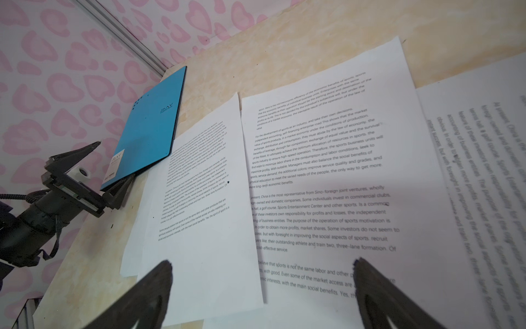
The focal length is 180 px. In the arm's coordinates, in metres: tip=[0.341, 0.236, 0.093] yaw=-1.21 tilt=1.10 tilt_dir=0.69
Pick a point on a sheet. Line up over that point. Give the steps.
Sheet: pixel (349, 198)
Where the gripper would land: (312, 274)
Offset right in the image ≈ 0.043 m
Offset up in the image ≈ 0.053 m
Image right, in the arm's axes = (cos(yaw), sin(yaw)) = (cos(-1.21), sin(-1.21)) = (0.353, -0.936)
Image up, in the arm's axes = (-sin(yaw), cos(yaw)) = (0.936, 0.353)
Move = offset right × image right + offset up × image up = 0.043 × (0.353, -0.936) + 0.053 × (0.936, 0.353) = (0.065, -0.022) m
New position = tip + move = (0.341, 0.236) + (0.065, -0.022) = (0.406, 0.214) m
Length of the move = √(0.065² + (-0.022)²) = 0.069 m
Lined up to begin with (within 0.02 m)? 0.069 ≥ 0.02, so no
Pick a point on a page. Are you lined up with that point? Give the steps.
Page: pixel (200, 230)
Where the gripper would land: (312, 274)
Offset right in the image ≈ -0.144 m
Offset up in the image ≈ 0.051 m
Image right, in the arm's axes = (cos(yaw), sin(yaw)) = (cos(-1.21), sin(-1.21)) = (0.353, -0.936)
Image up, in the arm's axes = (-sin(yaw), cos(yaw)) = (0.936, 0.353)
Move = offset right × image right + offset up × image up = -0.144 × (0.353, -0.936) + 0.051 × (0.936, 0.353) = (-0.003, 0.153) m
New position = tip + move = (0.341, 0.236) + (-0.003, 0.153) = (0.338, 0.389) m
Length of the move = √((-0.003)² + 0.153²) = 0.153 m
Lined up (within 0.02 m)? 0.153 ≥ 0.02, so no
